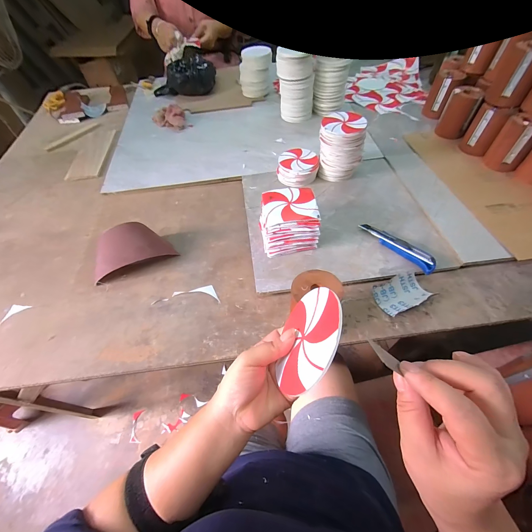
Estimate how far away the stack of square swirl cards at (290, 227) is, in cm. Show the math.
Edge pixels: (289, 187), (289, 253)
Actual size: about 13.8 cm
Size in pixels = 253 - 187 = 66 px
Focal length: about 250 px
Depth = focal length * actual size / size in pixels = 250 * 13.8 / 66 = 52.3 cm
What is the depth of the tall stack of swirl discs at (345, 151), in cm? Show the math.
Edge pixels: (344, 111), (340, 181)
Actual size: about 17.3 cm
Size in pixels = sqrt((344 - 340)^2 + (181 - 111)^2) = 70 px
Depth = focal length * actual size / size in pixels = 250 * 17.3 / 70 = 61.8 cm
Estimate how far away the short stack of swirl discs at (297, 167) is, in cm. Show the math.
Edge pixels: (276, 167), (318, 167)
Actual size: about 11.1 cm
Size in pixels = 318 - 276 = 42 px
Depth = focal length * actual size / size in pixels = 250 * 11.1 / 42 = 66.1 cm
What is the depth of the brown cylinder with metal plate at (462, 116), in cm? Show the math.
Edge pixels: (472, 86), (446, 139)
Actual size: about 16.4 cm
Size in pixels = sqrt((472 - 446)^2 + (139 - 86)^2) = 59 px
Depth = focal length * actual size / size in pixels = 250 * 16.4 / 59 = 69.5 cm
